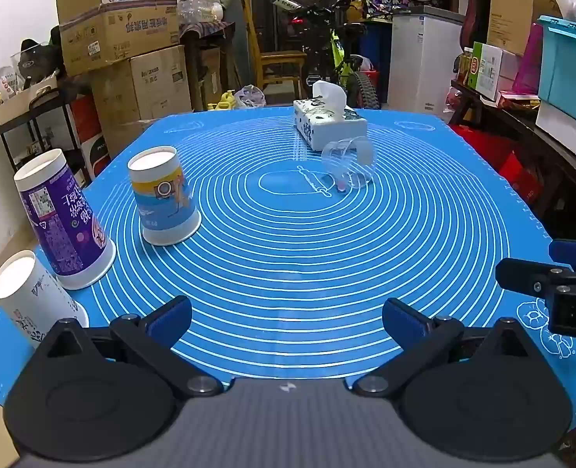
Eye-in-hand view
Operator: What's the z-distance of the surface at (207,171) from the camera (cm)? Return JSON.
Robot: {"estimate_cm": 39.6}
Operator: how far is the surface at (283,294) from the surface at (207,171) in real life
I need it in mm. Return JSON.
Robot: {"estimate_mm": 239}
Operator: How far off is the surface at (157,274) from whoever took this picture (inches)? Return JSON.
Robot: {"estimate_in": 9.9}
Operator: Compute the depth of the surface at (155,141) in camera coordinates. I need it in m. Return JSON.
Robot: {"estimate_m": 0.506}
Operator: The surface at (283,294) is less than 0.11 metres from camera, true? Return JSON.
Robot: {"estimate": false}
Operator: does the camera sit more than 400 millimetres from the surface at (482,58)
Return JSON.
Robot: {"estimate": true}
